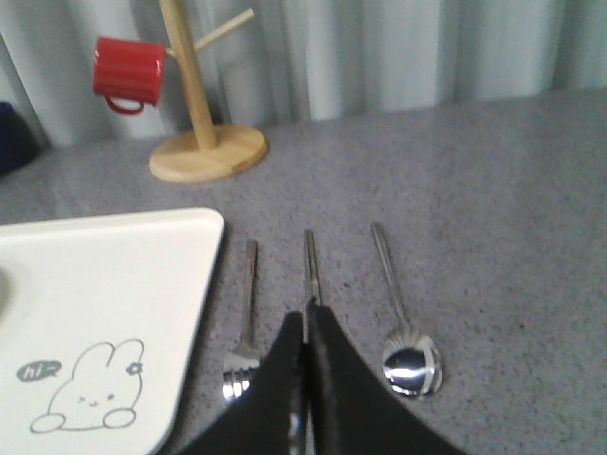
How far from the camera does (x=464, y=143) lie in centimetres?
54.7

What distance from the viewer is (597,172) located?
18.19 inches

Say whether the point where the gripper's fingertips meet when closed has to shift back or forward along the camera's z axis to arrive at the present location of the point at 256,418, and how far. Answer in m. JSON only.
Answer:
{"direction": "back", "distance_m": 0.047}

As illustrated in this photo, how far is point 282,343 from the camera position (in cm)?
9.5

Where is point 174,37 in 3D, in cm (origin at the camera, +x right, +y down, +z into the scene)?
(-13.6, -19.4, 50.9)

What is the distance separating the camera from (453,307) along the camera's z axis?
0.340 metres

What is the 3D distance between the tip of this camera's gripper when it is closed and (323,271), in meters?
0.273

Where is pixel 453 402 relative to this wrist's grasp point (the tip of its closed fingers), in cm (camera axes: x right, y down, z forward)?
(8.8, 7.8, 16.2)

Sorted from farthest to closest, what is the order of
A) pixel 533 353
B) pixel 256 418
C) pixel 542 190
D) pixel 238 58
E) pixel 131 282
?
pixel 238 58, pixel 542 190, pixel 131 282, pixel 533 353, pixel 256 418

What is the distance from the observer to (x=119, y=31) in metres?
0.598

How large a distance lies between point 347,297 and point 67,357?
8.25 inches

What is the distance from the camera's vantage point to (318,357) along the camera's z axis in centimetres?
8.9

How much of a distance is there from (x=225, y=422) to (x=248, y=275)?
32.5cm

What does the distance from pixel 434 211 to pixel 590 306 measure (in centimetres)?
15.1

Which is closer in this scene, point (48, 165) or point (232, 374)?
point (232, 374)

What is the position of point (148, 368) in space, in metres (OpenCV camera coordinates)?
(-0.105, 0.105, 0.324)

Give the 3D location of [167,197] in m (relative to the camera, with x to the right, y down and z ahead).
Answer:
(-0.148, -0.021, 0.519)

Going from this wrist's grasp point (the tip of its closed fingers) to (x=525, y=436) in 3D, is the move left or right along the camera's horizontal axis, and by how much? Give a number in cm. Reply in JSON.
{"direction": "right", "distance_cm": 12.0}

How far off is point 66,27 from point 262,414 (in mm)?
683

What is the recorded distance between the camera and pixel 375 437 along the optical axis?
64 mm

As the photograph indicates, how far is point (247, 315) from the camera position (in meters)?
0.352

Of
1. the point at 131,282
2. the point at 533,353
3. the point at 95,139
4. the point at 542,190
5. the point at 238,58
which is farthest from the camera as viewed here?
the point at 95,139

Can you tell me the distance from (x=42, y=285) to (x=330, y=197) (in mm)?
278

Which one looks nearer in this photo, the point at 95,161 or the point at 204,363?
the point at 204,363

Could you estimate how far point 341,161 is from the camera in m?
0.543

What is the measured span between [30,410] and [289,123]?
464 millimetres
